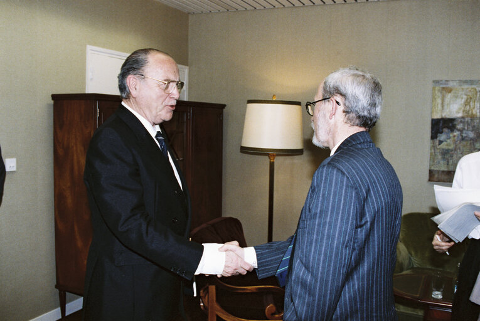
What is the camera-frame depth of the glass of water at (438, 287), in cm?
293.6
